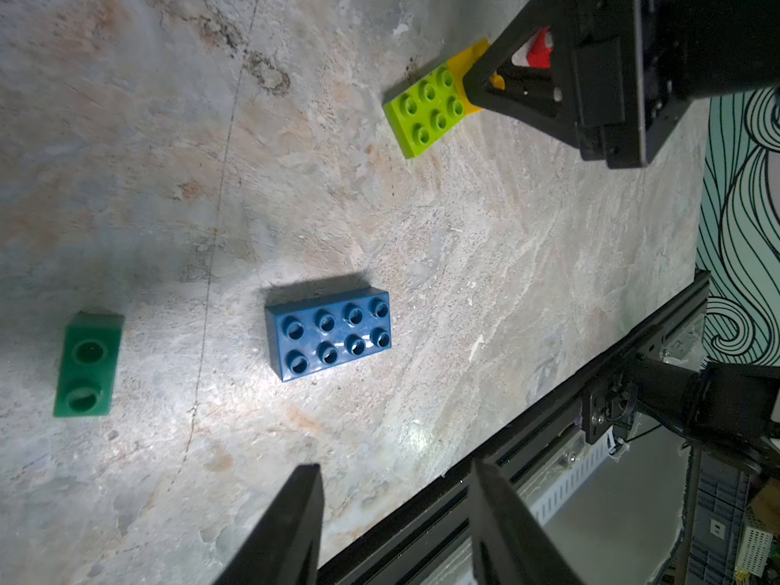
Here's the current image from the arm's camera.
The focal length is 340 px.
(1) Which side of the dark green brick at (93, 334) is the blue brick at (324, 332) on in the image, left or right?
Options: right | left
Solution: right
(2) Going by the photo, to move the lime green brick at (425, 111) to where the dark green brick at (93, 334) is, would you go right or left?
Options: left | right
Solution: left
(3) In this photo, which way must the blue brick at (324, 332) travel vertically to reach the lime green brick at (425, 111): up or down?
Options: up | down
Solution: up
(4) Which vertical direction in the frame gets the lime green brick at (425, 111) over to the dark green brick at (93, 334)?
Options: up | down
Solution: down
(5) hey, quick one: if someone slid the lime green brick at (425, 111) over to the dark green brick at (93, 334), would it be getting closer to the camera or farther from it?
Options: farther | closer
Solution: closer
